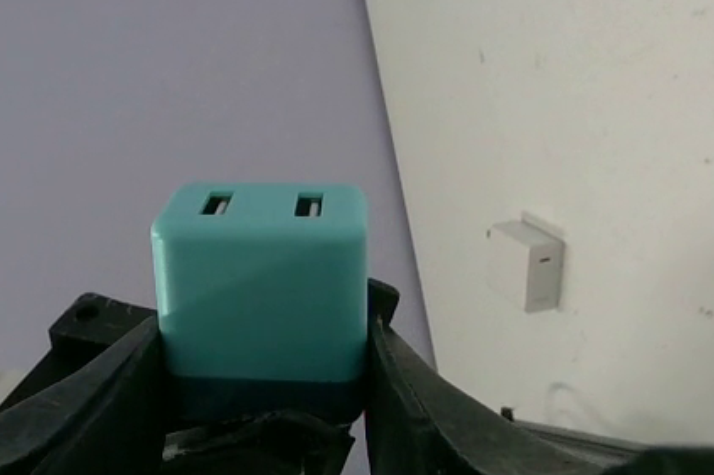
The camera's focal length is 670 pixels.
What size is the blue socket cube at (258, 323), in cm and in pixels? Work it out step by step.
Physical size ≈ 4.6 cm
Endpoints: (258, 183), (258, 411)
Size in the image = 411 − 183 = 228 px
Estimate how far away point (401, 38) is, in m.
0.707
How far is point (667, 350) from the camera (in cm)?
40.0
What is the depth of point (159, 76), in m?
0.742
